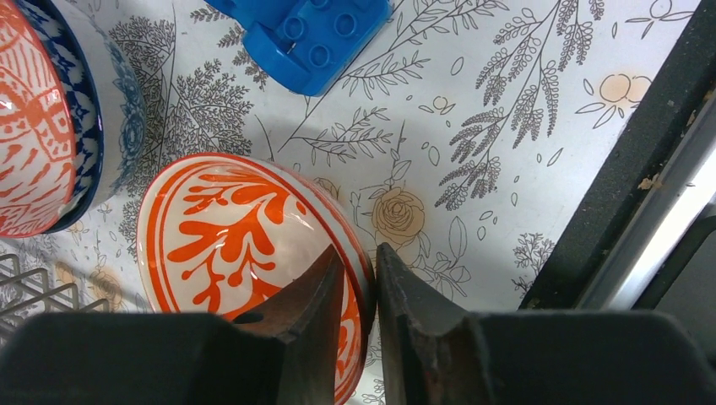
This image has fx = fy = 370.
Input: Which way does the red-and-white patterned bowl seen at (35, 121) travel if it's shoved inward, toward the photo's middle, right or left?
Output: Right.
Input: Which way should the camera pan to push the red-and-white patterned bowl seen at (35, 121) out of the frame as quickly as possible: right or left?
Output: Right.
